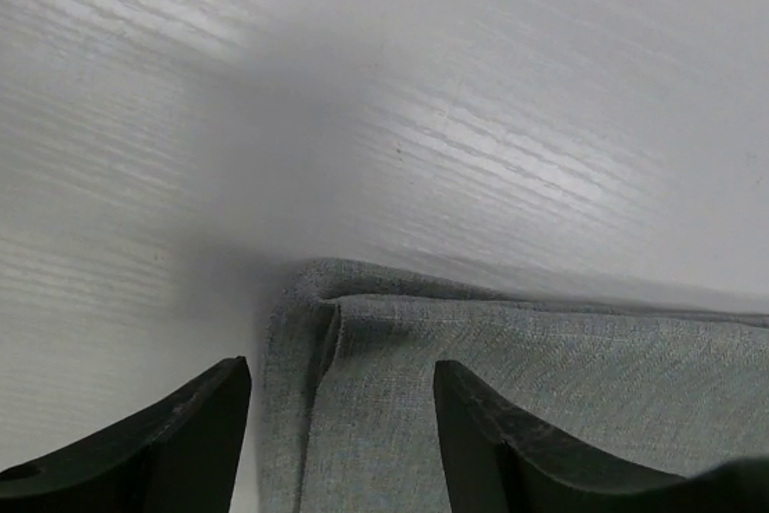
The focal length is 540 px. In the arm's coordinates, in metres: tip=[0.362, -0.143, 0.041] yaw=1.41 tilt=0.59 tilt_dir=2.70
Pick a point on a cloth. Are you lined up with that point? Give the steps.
Cloth: at (679, 393)
Where the gripper would land: (330, 341)
Offset right in the picture ≈ 0.130 m
Offset up in the picture ≈ -0.031 m
Picture right, in the arm's axes = (cos(yaw), sin(yaw)) = (cos(1.41), sin(1.41)) = (0.160, 0.987)
Picture up, in the arm's axes = (-sin(yaw), cos(yaw)) = (-0.987, 0.160)
Move = offset right * picture right + offset up * picture up = 0.130 * (0.160, 0.987) + (-0.031) * (-0.987, 0.160) = (0.051, 0.123) m
Target = tip + move = (0.362, -0.143) + (0.051, 0.123) = (0.413, -0.020) m
Length of the move = sqrt(0.051^2 + 0.123^2) = 0.133 m
Lined up (within 0.02 m)? 0.133 >= 0.02, so no
